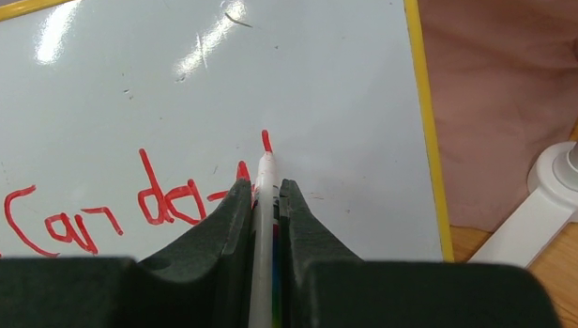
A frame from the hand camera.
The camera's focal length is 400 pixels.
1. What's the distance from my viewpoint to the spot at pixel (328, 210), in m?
0.218 m
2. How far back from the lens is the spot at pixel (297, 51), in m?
0.185 m
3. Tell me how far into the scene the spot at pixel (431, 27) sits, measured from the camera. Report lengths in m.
0.327 m
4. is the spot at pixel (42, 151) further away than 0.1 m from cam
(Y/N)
Y
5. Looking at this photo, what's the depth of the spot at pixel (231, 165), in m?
0.207 m
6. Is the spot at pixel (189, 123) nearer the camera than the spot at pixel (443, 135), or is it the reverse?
The spot at pixel (189, 123)
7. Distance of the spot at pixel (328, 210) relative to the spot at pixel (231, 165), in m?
0.057 m
